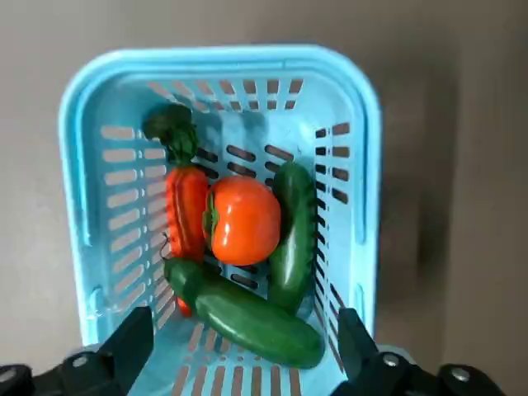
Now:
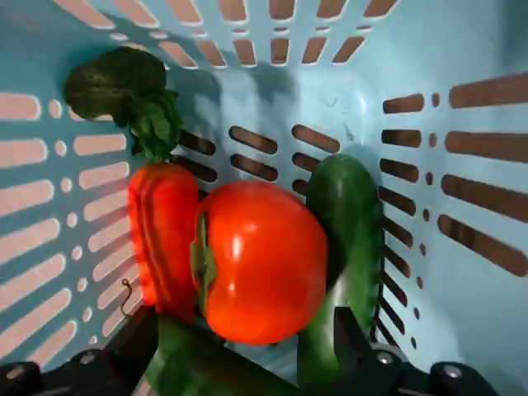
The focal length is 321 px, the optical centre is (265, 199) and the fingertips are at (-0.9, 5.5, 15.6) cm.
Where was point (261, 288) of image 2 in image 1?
[243, 231]
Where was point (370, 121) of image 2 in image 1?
[310, 142]
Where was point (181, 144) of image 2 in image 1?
[197, 155]
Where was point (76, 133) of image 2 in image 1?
[145, 147]
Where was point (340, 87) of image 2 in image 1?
[292, 122]
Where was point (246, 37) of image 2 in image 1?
[235, 100]
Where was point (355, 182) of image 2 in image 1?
[299, 177]
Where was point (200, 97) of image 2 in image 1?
[209, 128]
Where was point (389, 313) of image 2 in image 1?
[320, 255]
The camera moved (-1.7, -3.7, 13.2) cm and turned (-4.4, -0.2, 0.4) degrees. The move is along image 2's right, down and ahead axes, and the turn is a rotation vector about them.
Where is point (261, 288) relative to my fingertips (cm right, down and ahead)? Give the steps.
Same point in image 1: (243, 231)
Lens distortion: small
With the camera's turn undone = (243, 231) rotated by (4.4, 0.2, -0.4) degrees = (244, 206)
Parallax in y = 206 − 288 = -82 px
Pixels from centre = 206 − 199 = 7 px
Depth = (focal length × move down − pixels from centre × move ahead) / parallax = (321 × (-3.7) − 7 × 13.2) / (-82) = (-1187.7 − 92.4) / (-82) = -1280.1 / (-82) = 15.6 cm
Right of the camera = (x − centre x) × depth / focal length = (261 − 265) × 15.6 / 321 = -0.2 cm
Down from the camera = (y − centre y) × depth / focal length = (288 − 199) × 15.6 / 321 = 4.3 cm
Offset = (right, down, depth) − fingertips = (-0.2, 4.3, 15.6) − (-0.9, 5.5, 15.6) = (0.7, -1.2, 0.0) cm
Between the fingers? maybe
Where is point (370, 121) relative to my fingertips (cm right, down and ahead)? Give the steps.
Same point in image 1: (310, 142)
Lens distortion: small
With the camera's turn undone = (310, 142) rotated by (4.4, 0.2, -0.4) degrees = (311, 116)
Parallax in x = 311 − 370 = -59 px
Pixels from centre = 311 − 265 = 46 px
Depth = (focal length × move right − pixels from centre × move ahead) / parallax = (321 × (-1.7) − 46 × 13.2) / (-59) = (-545.7 − 607.2) / (-59) = -1152.9 / (-59) = 19.5 cm
Right of the camera = (x − centre x) × depth / focal length = (370 − 265) × 19.5 / 321 = 6.4 cm
Down from the camera = (y − centre y) × depth / focal length = (121 − 199) × 19.5 / 321 = -4.7 cm
Offset = (right, down, depth) − fingertips = (6.4, -4.7, 19.5) − (-0.9, 5.5, 15.6) = (7.3, -10.2, 3.9) cm
Between the fingers? no
